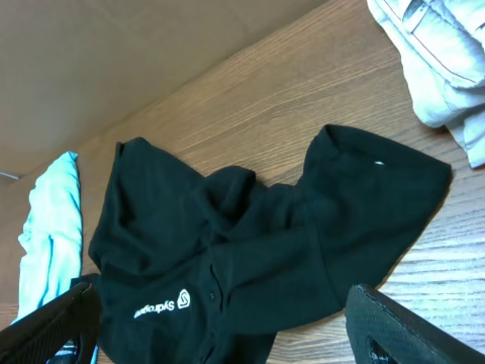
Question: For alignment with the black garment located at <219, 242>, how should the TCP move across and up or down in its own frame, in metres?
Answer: The gripper should go 0.004m left and 0.132m down.

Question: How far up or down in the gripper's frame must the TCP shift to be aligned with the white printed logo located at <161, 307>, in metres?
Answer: It's 0.250m down.

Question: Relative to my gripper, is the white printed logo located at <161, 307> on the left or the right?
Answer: That's left.

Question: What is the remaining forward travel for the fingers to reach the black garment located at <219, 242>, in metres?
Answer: 0.217m ahead.

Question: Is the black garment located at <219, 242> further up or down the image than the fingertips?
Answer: In the image, the black garment located at <219, 242> appears further up.

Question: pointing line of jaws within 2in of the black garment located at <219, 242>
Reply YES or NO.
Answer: NO

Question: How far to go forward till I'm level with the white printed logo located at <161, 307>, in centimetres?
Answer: Around 24.0cm to go.

